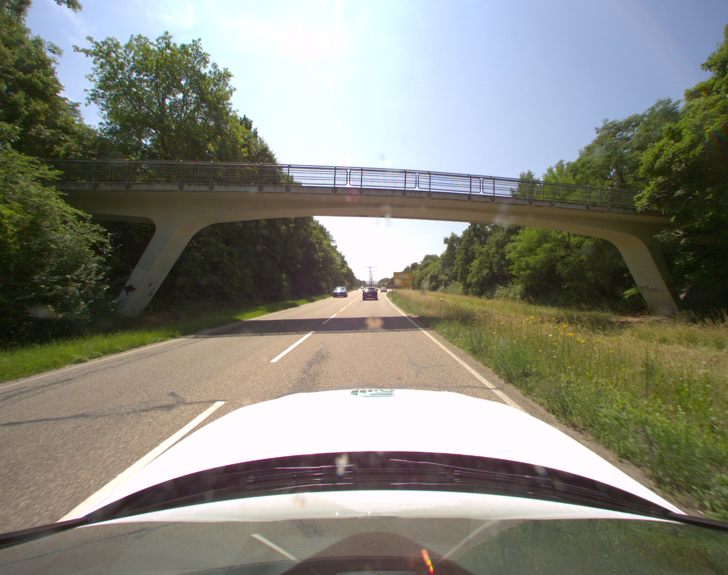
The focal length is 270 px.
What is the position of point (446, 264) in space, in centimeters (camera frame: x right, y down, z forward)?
(2052, -549, 7182)

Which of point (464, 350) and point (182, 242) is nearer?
point (464, 350)

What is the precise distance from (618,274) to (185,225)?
102 feet

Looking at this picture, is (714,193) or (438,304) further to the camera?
(438,304)

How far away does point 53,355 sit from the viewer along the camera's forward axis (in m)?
5.56

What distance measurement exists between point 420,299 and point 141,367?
20508mm

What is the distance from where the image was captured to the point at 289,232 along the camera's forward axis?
108ft

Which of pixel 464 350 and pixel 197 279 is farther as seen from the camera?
pixel 197 279

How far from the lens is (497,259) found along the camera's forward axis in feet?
117

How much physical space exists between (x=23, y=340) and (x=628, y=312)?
2909 cm

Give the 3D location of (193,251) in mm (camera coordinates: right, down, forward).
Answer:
(-10946, -2129, 16929)

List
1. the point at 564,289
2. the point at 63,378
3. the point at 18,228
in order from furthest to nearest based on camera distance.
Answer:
the point at 564,289
the point at 18,228
the point at 63,378

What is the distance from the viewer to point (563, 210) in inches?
573

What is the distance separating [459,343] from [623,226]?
16042 mm

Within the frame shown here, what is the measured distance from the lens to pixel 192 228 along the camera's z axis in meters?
13.6

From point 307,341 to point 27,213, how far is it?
8.50 meters

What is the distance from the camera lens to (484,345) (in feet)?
19.9

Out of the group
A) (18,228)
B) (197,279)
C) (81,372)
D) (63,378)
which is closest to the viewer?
(63,378)

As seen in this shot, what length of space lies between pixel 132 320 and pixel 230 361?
30.6 feet

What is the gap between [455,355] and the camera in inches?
233

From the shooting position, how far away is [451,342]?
7255 millimetres

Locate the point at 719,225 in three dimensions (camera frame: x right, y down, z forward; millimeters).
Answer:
(17006, -2895, 13215)

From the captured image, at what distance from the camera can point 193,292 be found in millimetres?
19170
